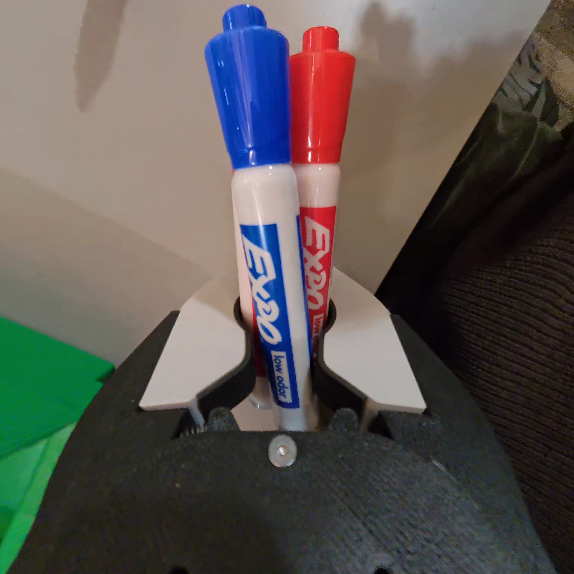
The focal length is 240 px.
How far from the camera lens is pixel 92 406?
6.2cm

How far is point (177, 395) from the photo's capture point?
0.06m

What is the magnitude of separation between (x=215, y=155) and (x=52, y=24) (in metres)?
0.11

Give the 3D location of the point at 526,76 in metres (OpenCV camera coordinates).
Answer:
(0.701, -0.616, 0.706)

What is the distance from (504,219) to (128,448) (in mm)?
259

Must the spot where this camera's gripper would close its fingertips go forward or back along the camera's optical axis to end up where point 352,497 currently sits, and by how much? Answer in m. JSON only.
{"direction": "back", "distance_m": 0.101}

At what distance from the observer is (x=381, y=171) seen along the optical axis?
16.3 cm

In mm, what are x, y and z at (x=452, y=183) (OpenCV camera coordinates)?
(145, -91, 211)

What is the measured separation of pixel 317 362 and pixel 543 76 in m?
1.17

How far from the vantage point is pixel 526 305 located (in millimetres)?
152

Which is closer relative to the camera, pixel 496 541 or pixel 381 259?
pixel 496 541

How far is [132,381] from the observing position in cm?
6.8

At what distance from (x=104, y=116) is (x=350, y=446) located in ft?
0.69

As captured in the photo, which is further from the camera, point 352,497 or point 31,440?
point 31,440

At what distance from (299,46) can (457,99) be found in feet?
0.36

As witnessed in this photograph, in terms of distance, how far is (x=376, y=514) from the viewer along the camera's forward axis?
0.137ft

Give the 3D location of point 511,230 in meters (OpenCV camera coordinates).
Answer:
(0.165, -0.041, 0.177)

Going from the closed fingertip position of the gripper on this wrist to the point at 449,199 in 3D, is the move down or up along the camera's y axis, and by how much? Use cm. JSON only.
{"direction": "up", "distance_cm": 6.7}

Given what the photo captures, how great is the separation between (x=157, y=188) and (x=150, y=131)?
34mm

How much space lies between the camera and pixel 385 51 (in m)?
0.15

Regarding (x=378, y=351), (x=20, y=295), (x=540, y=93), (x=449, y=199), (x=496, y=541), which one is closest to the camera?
(x=496, y=541)

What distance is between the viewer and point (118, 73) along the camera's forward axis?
14.5 centimetres

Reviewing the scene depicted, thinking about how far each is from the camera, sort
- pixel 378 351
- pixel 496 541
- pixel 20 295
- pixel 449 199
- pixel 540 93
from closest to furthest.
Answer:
pixel 496 541 → pixel 378 351 → pixel 20 295 → pixel 449 199 → pixel 540 93

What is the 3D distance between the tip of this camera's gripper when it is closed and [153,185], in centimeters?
10.2

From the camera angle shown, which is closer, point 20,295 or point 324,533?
point 324,533

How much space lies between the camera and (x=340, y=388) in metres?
0.07

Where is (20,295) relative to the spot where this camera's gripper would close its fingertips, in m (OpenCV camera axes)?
(-0.174, 0.014, 0.015)
